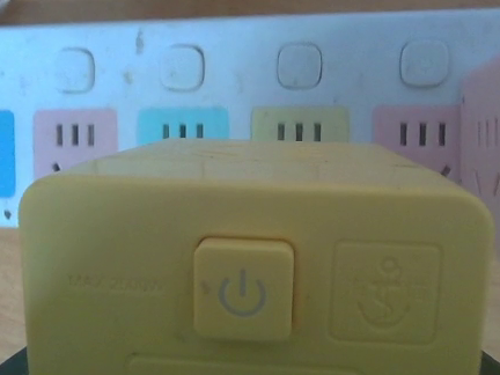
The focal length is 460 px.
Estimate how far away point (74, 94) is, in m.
0.17
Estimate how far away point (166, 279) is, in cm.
5.7
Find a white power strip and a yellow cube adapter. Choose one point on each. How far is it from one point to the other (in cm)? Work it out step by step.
White power strip: at (14, 105), depth ≈ 17.3 cm
Yellow cube adapter: at (258, 299), depth ≈ 5.5 cm
Offset across the image ≈ 10.1 cm
Depth offset = 17.3 - 5.5 = 11.8 cm
Total distance = √(offset across the image² + depth offset²) = √(10.1² + 11.8²) = 15.5 cm
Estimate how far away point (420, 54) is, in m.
0.15
